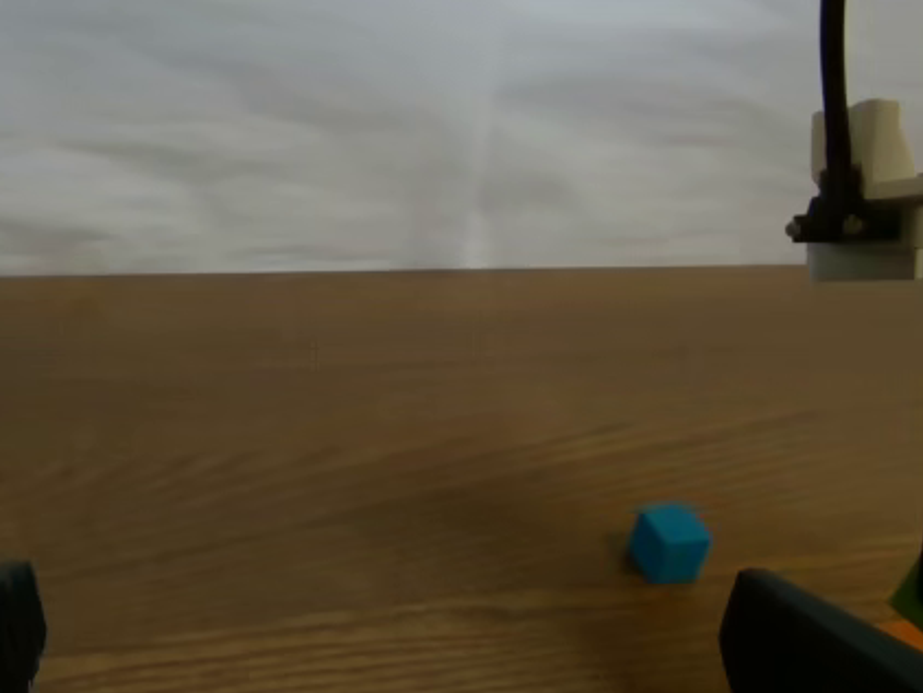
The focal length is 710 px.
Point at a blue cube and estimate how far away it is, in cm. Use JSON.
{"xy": [668, 545], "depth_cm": 33.7}
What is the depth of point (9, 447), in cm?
39.7
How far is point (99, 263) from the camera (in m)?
0.613
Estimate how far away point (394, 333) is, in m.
0.560
